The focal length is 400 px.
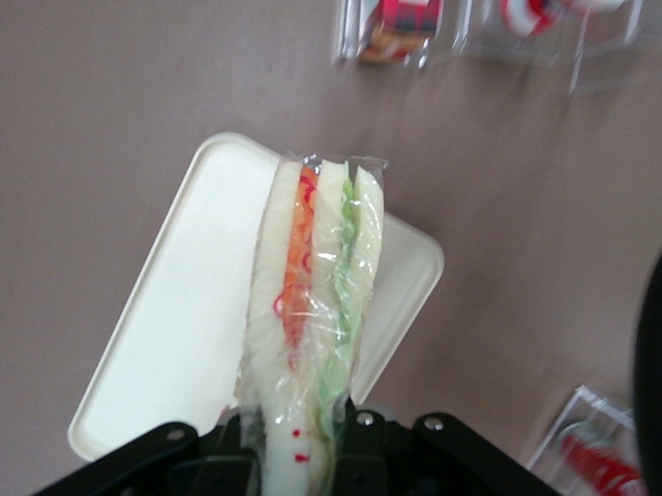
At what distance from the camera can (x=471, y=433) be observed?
102 mm

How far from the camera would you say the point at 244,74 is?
0.358 m

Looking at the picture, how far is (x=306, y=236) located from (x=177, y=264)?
0.280 meters

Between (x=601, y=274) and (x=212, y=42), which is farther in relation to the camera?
(x=601, y=274)

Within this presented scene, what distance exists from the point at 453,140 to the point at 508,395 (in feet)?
0.988

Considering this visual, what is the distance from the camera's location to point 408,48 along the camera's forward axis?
0.966 feet

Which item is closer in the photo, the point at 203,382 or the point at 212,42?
the point at 212,42

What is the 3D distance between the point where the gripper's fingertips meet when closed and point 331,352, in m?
0.036

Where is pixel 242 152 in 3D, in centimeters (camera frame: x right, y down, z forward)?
(-8.6, -9.0, 37.1)

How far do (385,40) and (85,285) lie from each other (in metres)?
0.352

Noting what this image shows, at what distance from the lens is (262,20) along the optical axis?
34.9 centimetres

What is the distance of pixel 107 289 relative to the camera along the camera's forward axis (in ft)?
1.282

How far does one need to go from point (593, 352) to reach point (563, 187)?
20.3 centimetres

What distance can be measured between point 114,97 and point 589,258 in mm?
504

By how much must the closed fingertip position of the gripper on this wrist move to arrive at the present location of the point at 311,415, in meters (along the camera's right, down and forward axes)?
(0.003, -0.006, -0.043)

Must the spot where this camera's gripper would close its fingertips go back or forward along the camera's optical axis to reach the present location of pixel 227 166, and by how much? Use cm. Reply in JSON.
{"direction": "forward", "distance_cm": 21.8}

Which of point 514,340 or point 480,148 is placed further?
point 514,340

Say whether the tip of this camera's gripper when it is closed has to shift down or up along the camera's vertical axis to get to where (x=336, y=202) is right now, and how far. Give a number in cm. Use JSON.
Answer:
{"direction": "up", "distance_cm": 7.3}

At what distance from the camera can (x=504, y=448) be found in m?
0.481

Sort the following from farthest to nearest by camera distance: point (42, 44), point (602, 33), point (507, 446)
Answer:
point (507, 446) → point (602, 33) → point (42, 44)

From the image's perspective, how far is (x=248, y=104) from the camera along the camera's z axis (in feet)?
1.196

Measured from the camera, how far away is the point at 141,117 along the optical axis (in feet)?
1.175

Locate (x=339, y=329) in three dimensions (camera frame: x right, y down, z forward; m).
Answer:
(0.001, 0.027, 0.132)

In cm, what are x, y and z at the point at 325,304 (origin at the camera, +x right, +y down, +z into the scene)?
(-0.3, 1.9, 13.5)

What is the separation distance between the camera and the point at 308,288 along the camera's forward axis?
136 millimetres

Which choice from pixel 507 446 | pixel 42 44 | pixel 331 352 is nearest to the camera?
pixel 331 352

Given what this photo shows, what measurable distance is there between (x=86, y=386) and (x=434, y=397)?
377 mm
